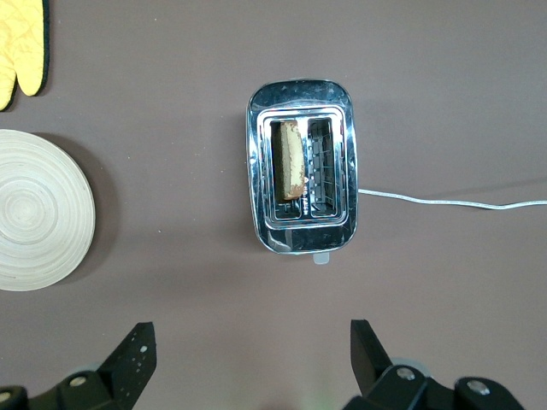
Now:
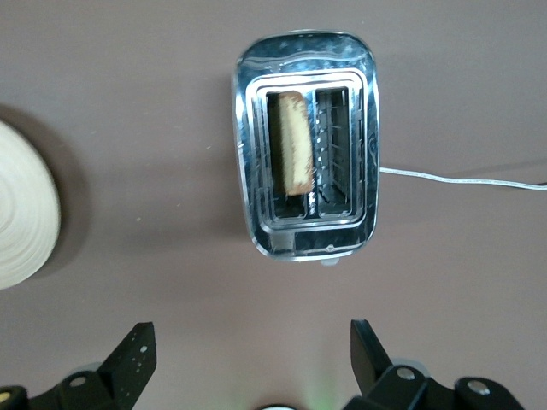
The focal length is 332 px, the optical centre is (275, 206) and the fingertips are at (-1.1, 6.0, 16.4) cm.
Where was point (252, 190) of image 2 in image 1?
[258, 195]
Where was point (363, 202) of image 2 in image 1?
[346, 206]
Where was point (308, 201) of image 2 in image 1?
[302, 203]
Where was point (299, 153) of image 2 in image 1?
[294, 162]
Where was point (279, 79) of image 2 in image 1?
[280, 111]
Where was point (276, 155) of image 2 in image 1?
[278, 171]
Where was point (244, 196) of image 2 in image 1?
[252, 199]
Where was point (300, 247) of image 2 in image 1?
[296, 242]
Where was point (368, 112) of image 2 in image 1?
[347, 136]
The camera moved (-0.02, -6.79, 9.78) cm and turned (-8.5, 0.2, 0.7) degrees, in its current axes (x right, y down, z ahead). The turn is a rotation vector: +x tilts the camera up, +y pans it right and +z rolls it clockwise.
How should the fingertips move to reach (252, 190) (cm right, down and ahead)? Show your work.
Match in image 1: (258, 195)
Lens distortion: small
Corrected for the turn = (258, 195) rotated by (8.5, -0.2, -0.7) degrees = (256, 145)
Parallax in y = 145 - 190 = -45 px
Pixels from centre = 145 - 206 = -61 px
Depth = (focal length · move down - pixels from centre · move ahead) / parallax = (332 · (-6.79) - (-61) · 9.78) / (-45) = (-2254.28 - (-596.58)) / (-45) = -1657.7 / (-45) = 36.8 cm
Right of the camera = (x - centre x) · depth / focal length = (252 - 275) · 36.8 / 332 = -2.5 cm
Down from the camera = (y - centre y) · depth / focal length = (190 - 206) · 36.8 / 332 = -1.8 cm
From the fingertips = (right, down, depth) - fingertips = (-2.5, -1.8, 36.8) - (-1.1, 6.0, 16.4) = (-1.4, -7.8, 20.4) cm
Is that point where the fingertips would close? no
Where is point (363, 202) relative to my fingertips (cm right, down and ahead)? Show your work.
Match in image 1: (346, 206)
Lens distortion: small
Corrected for the turn = (346, 206) rotated by (8.5, -0.2, -0.7) degrees = (345, 156)
Parallax in y = 156 - 202 = -46 px
Pixels from centre = 156 - 206 = -50 px
Depth = (focal length · move down - pixels from centre · move ahead) / parallax = (332 · (-6.79) - (-50) · 9.78) / (-46) = (-2254.28 - (-489)) / (-46) = -1765.28 / (-46) = 38.4 cm
Right of the camera = (x - centre x) · depth / focal length = (363 - 275) · 38.4 / 332 = 10.2 cm
Down from the camera = (y - centre y) · depth / focal length = (202 - 206) · 38.4 / 332 = -0.5 cm
From the fingertips = (right, down, depth) - fingertips = (10.2, -0.5, 38.4) - (-1.1, 6.0, 16.4) = (11.3, -6.5, 22.0) cm
Is that point where the fingertips would close? no
